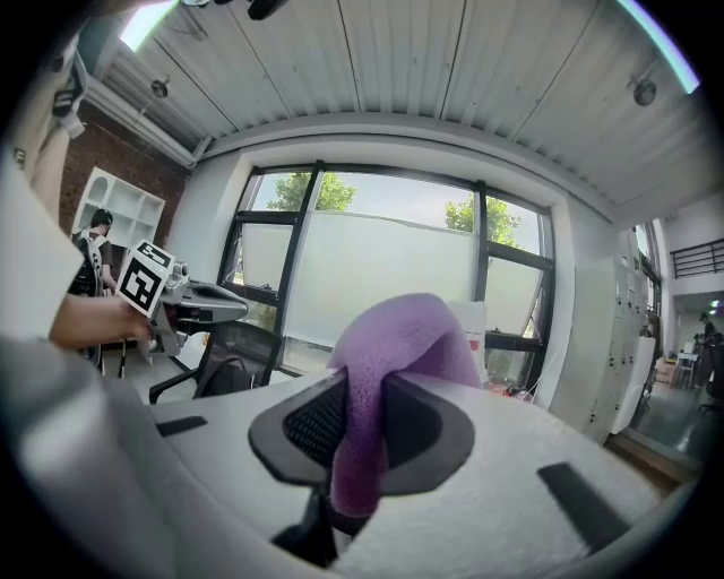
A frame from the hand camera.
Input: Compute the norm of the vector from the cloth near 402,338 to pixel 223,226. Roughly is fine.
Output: Around 2.3 m, point to point.
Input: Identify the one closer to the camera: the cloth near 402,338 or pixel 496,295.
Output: The cloth near 402,338, it seems.
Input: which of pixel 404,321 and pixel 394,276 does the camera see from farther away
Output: It would be pixel 394,276.
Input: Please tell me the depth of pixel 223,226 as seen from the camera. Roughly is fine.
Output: Its depth is about 1.6 m.
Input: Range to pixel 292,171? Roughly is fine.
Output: Maybe 1.7 m.
